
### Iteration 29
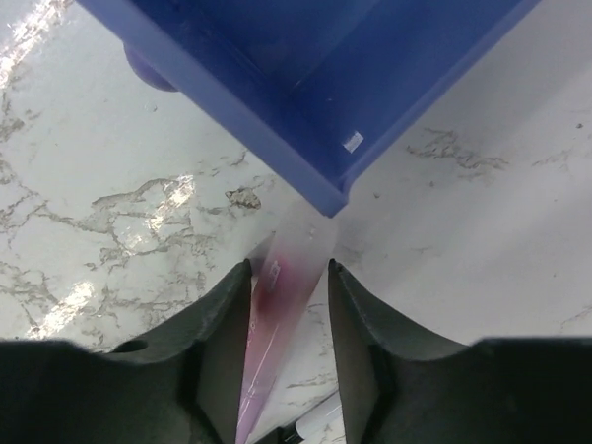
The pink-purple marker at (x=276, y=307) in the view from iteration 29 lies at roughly 14.9 cm from the camera.

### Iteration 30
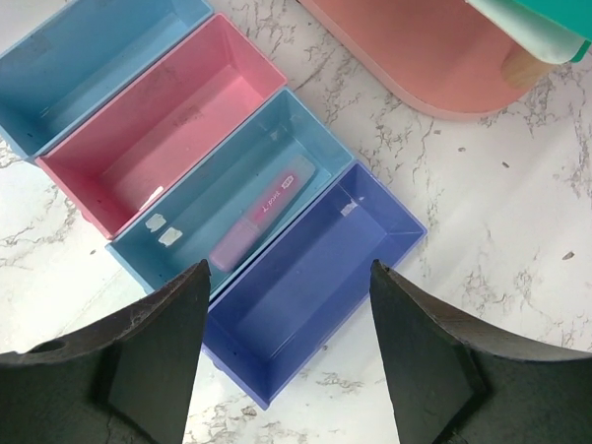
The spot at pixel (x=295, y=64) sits 35.5 cm from the camera.
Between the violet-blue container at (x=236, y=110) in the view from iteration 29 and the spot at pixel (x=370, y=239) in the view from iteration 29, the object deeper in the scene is the spot at pixel (x=370, y=239) in the view from iteration 29.

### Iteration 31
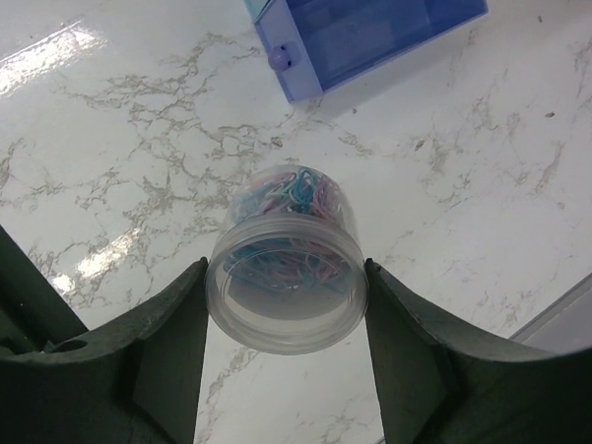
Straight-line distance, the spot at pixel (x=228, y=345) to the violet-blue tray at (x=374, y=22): 33.6 cm.

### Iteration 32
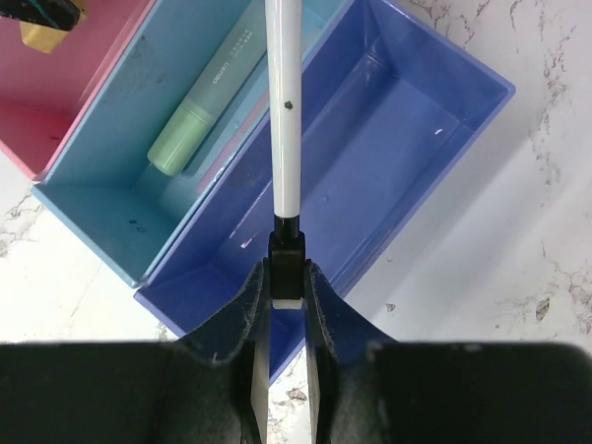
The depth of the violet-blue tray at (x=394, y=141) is 21.8 cm.
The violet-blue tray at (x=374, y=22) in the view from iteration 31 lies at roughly 35.4 cm from the camera.
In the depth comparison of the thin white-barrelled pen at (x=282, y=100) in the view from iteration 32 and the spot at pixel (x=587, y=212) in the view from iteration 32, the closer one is the thin white-barrelled pen at (x=282, y=100) in the view from iteration 32.
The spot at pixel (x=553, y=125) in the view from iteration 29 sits 14.0 cm from the camera.
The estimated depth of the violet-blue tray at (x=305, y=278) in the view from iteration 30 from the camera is 33.2 cm.
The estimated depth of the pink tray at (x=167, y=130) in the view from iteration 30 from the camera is 33.4 cm.
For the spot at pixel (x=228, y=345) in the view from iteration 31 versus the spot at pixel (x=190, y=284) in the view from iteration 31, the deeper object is the spot at pixel (x=228, y=345) in the view from iteration 31.
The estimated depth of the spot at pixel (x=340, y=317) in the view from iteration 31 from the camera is 15.1 cm.
